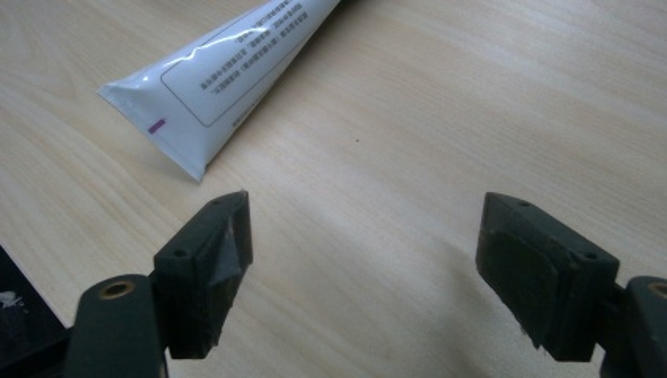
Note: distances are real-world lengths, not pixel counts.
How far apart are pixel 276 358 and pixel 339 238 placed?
4.5 cm

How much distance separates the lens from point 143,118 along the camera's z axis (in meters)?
0.126

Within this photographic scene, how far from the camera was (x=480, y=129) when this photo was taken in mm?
142

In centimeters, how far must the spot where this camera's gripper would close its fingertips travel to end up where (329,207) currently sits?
2.3

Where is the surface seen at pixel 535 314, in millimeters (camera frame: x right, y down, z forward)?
(42, 26, 71)

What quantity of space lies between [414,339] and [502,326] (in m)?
0.029

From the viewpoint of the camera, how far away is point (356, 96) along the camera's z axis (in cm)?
15.6

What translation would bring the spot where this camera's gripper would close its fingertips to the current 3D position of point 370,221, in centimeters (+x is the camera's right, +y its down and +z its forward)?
(0.5, 0.6, 1.7)

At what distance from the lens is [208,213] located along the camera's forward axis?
3.17 inches

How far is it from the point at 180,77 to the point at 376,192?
0.085m

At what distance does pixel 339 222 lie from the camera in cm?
13.0

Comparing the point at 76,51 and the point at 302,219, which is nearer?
the point at 302,219

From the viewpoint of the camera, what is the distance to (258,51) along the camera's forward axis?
0.136 metres

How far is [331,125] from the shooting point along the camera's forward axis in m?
0.150

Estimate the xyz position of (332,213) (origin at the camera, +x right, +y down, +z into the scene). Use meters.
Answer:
(0.000, 0.010, 0.132)

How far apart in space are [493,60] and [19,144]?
227 millimetres

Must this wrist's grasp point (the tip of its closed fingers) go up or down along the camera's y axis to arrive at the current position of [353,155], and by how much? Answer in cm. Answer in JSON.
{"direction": "up", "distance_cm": 2.1}

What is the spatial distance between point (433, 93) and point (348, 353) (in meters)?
0.112

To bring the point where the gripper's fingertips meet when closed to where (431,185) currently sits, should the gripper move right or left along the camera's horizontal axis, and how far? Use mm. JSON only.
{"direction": "right", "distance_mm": 30}

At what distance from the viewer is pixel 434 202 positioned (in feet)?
0.427

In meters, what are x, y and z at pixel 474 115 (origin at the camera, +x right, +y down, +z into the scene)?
(0.060, -0.031, 0.145)

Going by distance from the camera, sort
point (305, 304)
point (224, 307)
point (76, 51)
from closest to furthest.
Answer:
point (224, 307) < point (305, 304) < point (76, 51)

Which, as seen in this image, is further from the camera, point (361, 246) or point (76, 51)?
point (76, 51)

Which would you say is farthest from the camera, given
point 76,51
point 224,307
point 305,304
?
point 76,51

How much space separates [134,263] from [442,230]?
4.61 inches

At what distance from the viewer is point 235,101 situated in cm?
13.8
